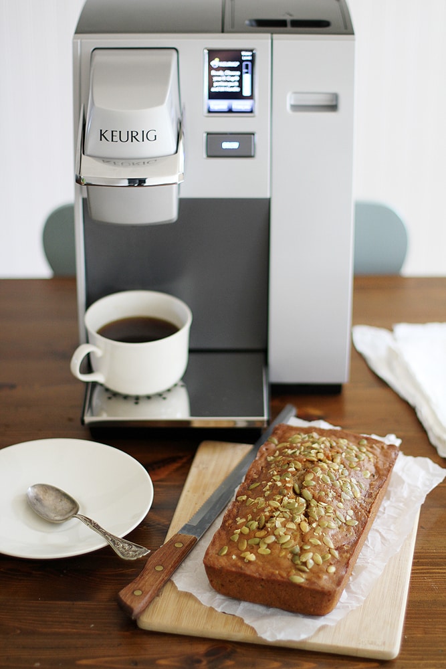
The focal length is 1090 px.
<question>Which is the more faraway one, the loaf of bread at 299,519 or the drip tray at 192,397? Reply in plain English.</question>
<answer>Comparing the drip tray at 192,397 and the loaf of bread at 299,519, the more distant object is the drip tray.</answer>
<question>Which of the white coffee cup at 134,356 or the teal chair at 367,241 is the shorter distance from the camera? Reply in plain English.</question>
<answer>Checking the white coffee cup at 134,356 against the teal chair at 367,241, the one with less depth is the white coffee cup.</answer>
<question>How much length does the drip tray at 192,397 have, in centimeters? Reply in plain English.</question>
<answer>The span of the drip tray at 192,397 along its longest direction is 17.8 cm.</answer>
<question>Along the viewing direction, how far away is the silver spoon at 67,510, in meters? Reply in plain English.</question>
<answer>The silver spoon at 67,510 is at a depth of 0.905 m.</answer>
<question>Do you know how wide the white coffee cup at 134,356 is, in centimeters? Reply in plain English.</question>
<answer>The white coffee cup at 134,356 is roughly 10.2 cm across.</answer>
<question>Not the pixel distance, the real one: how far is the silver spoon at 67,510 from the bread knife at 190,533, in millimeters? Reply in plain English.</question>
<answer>The direct distance between the silver spoon at 67,510 and the bread knife at 190,533 works out to 105 mm.</answer>
